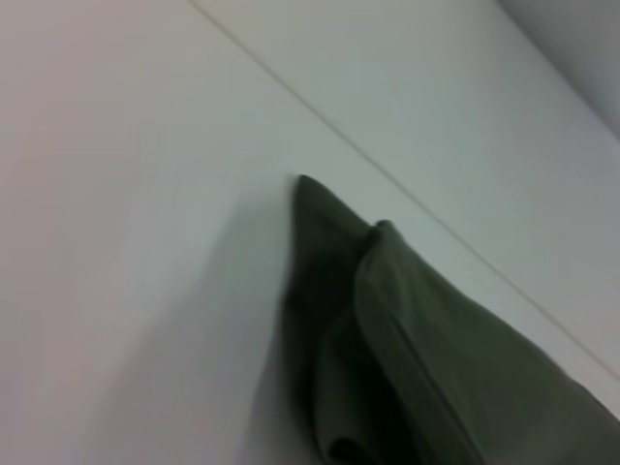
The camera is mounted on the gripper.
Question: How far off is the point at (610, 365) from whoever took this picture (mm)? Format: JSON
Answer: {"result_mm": 444}

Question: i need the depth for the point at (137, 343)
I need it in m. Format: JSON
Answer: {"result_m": 0.195}

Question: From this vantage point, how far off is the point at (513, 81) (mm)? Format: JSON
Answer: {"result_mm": 667}

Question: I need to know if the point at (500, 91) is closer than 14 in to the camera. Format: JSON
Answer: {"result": false}

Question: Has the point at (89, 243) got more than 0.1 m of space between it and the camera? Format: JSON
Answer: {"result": true}

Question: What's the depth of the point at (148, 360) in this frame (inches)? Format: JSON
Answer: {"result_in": 7.7}

